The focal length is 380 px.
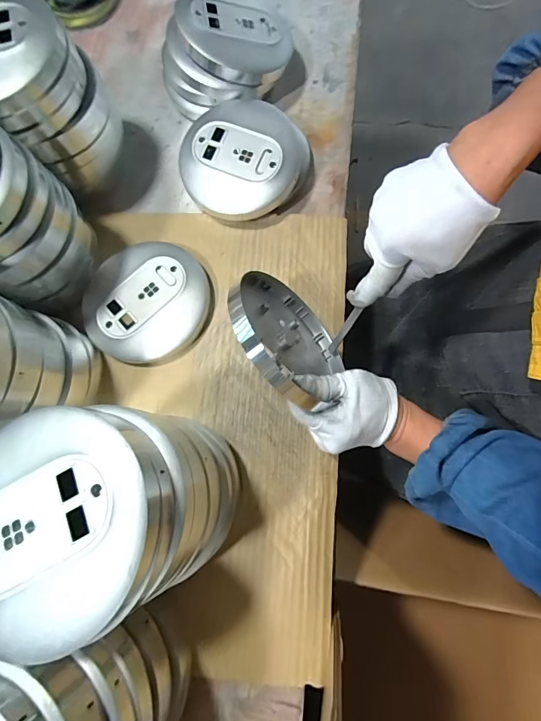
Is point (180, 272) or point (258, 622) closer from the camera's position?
point (258, 622)

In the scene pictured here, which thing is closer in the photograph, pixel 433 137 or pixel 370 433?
pixel 370 433

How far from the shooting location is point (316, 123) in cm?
45.1

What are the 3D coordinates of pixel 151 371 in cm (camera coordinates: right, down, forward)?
(-12.4, 0.9, 40.9)

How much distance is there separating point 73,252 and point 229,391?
0.212m

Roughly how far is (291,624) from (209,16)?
617mm

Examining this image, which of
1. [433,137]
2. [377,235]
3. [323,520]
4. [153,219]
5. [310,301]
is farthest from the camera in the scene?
[433,137]

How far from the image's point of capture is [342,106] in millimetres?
450

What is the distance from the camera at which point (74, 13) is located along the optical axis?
53.1 centimetres

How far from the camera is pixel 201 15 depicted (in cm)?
39.4

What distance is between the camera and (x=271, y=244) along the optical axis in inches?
16.62

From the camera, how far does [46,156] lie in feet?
1.247

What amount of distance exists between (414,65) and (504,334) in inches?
56.08

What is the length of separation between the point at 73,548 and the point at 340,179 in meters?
0.430

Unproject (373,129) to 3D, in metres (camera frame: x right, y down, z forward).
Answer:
(0.349, -0.789, 1.197)

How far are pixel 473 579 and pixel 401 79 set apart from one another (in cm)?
151.2

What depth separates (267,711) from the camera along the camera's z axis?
33.6 centimetres

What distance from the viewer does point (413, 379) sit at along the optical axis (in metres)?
0.411

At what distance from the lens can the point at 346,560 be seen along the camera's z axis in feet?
1.426

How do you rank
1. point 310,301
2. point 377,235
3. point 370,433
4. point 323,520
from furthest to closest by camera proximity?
point 310,301 → point 323,520 → point 370,433 → point 377,235

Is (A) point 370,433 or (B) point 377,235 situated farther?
(A) point 370,433

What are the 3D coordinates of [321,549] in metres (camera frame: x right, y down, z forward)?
(0.048, 0.171, 0.354)

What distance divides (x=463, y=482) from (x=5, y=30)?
541mm
